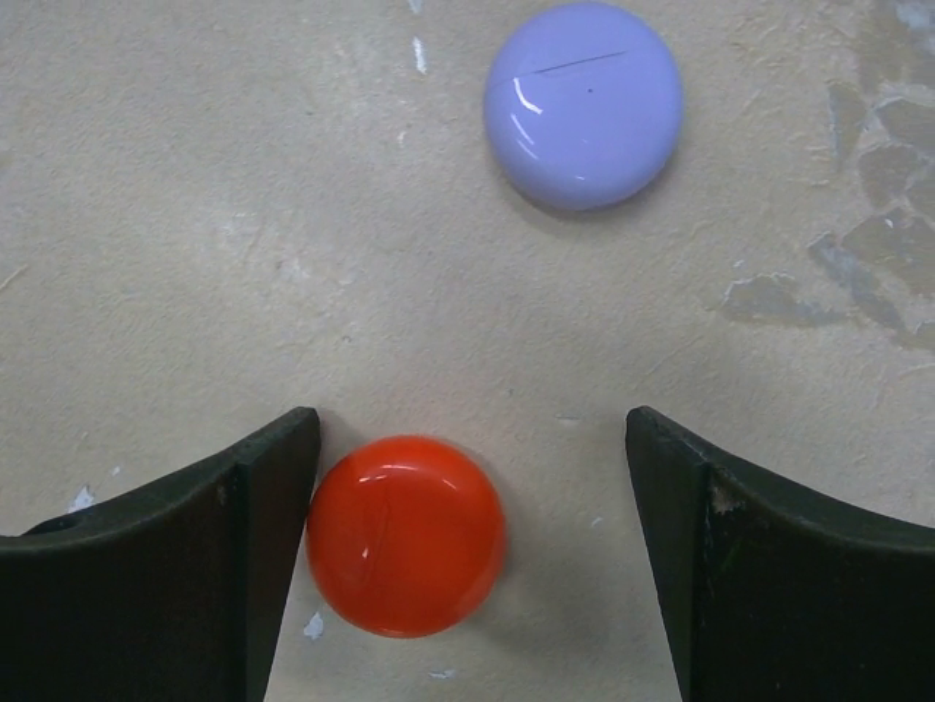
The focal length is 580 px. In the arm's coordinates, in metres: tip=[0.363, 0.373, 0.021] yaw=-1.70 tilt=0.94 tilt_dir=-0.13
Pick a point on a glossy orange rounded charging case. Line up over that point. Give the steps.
Glossy orange rounded charging case: pixel (403, 527)
Spot straight below the gripper: (472, 418)
Offset right in the image ≈ -0.016 m
Offset up in the image ≈ -0.024 m
Image right, in the arm's axes = (cos(yaw), sin(yaw)) = (cos(-1.70), sin(-1.70)) = (-0.129, -0.992)
Image up, in the arm's axes = (-sin(yaw), cos(yaw)) = (0.992, -0.129)
Move = offset right × image right + offset up × image up = -0.016 × (-0.129, -0.992) + (-0.024) × (0.992, -0.129) = (-0.022, 0.019) m
New position = tip + move = (0.363, 0.373) + (-0.022, 0.019) = (0.341, 0.392) m
Distance to move = √((-0.022)² + 0.019²) = 0.029 m
Lined up before moving (within 0.02 m)? 0.029 ≥ 0.02, so no
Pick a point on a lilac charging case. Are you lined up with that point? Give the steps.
Lilac charging case: pixel (582, 94)
Spot straight below the gripper: (472, 418)
Offset right in the image ≈ 0.025 m
Offset up in the image ≈ 0.077 m
Image right, in the arm's axes = (cos(yaw), sin(yaw)) = (cos(-1.70), sin(-1.70)) = (-0.129, -0.992)
Image up, in the arm's axes = (-sin(yaw), cos(yaw)) = (0.992, -0.129)
Move = offset right × image right + offset up × image up = 0.025 × (-0.129, -0.992) + 0.077 × (0.992, -0.129) = (0.073, -0.035) m
New position = tip + move = (0.363, 0.373) + (0.073, -0.035) = (0.436, 0.338) m
Distance to move = √(0.073² + (-0.035)²) = 0.081 m
Lined up (within 0.02 m)? 0.081 ≥ 0.02, so no
